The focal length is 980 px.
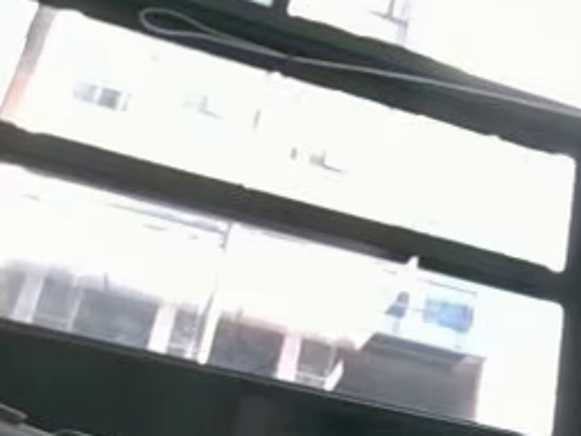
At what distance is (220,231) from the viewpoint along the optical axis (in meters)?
3.057

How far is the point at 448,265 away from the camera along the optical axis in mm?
3120

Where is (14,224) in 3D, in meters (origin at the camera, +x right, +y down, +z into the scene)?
(-0.759, 0.027, 2.958)

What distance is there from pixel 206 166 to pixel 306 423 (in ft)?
8.928

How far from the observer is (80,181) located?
9.972 ft

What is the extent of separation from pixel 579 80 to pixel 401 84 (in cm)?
73.4

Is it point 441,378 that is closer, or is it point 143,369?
point 143,369

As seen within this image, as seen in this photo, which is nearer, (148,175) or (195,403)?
(195,403)

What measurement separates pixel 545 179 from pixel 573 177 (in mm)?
112

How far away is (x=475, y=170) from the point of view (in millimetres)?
3293

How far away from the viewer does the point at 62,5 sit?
3.233 metres

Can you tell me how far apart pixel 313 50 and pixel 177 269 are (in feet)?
2.903

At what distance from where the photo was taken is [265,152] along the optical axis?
3.172 meters

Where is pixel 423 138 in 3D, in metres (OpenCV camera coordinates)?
(0.457, -0.268, 3.307)

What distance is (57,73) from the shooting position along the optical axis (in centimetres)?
315.3

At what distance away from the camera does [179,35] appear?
10.628 feet

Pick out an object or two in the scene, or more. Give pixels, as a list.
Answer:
- windows (274, 152)
